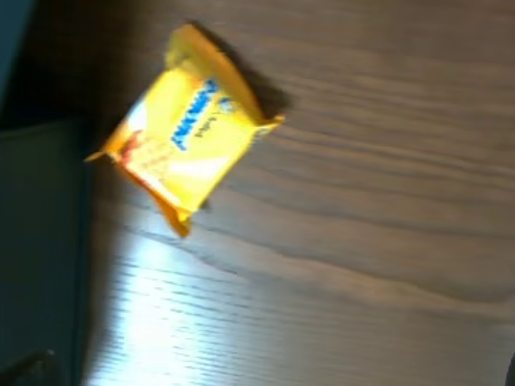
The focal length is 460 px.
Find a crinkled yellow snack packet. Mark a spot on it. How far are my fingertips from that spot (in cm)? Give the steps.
Where the fingertips would meet: at (277, 385), depth ~ 9.5 cm
Crinkled yellow snack packet: at (189, 128), depth ~ 20.5 cm
Forward = object depth - fingertip depth = 20.5 - 9.5 = 11.0 cm
Right of the fingertips ~ -3.9 cm
Down from the fingertips ~ -7.5 cm
Distance = sqrt(forward**2 + right**2 + down**2) = sqrt(11.0**2 + (-3.9)**2 + (-7.5)**2) = 13.9 cm
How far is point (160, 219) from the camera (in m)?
0.245
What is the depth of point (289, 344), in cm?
26.4
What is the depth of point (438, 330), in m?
0.258
